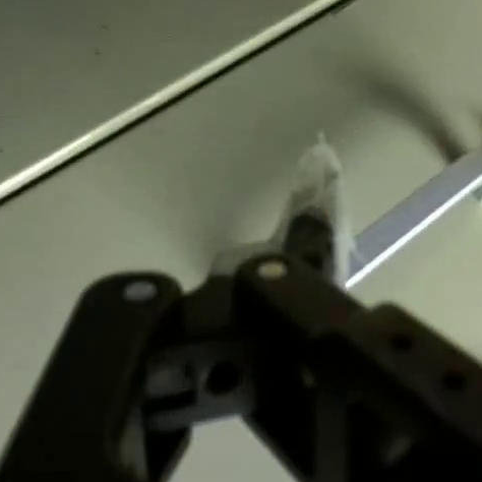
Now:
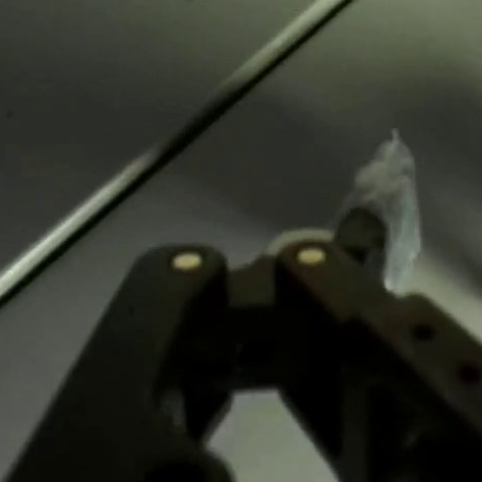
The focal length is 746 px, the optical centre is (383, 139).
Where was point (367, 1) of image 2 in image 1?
[236, 77]
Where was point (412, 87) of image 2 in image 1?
[246, 155]
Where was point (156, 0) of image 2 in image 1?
[74, 47]
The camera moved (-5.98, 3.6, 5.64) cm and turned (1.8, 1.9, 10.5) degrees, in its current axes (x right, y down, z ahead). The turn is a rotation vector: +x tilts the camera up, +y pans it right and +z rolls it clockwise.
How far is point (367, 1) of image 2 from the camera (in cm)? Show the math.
Same point in image 1: (236, 77)
Lens distortion: small
Without the rotation = (236, 77) rotated by (-1.8, -1.9, -10.5) degrees = (204, 130)
Shift in x = 204 - 367 = -163 px
Pixels from centre = 204 - 383 = -179 px
Depth = (focal length · move right - pixels from centre · move ahead) / shift = (746 · (-5.98) - (-179) · 5.64) / (-163) = (-4461.08 - (-1009.56)) / (-163) = -3451.52 / (-163) = 21.2 cm
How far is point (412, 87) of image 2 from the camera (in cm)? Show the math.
Same point in image 1: (246, 155)
Lens distortion: small
Without the rotation = (246, 155) rotated by (-1.8, -1.9, -10.5) degrees = (228, 206)
Shift in x = 228 - 412 = -184 px
Pixels from centre = 228 - 383 = -155 px
Depth = (focal length · move right - pixels from centre · move ahead) / shift = (746 · (-5.98) - (-155) · 5.64) / (-184) = (-4461.08 - (-874.2)) / (-184) = -3586.88 / (-184) = 19.5 cm
